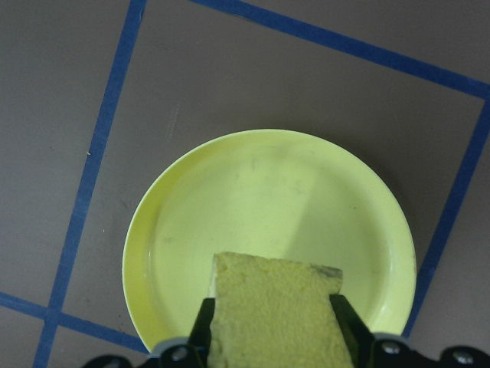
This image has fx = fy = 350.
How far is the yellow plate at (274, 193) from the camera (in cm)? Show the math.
True size ≈ 17.6 cm
Edge pixels: (125, 244), (407, 226)
Size in pixels = √((407 − 125)² + (244 − 226)²) = 283 px
Distance = focal length × true size / size in pixels = 350 × 17.6 / 283 = 21.8 cm
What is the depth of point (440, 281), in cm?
23.9
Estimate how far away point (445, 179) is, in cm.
23.1
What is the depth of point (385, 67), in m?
0.224
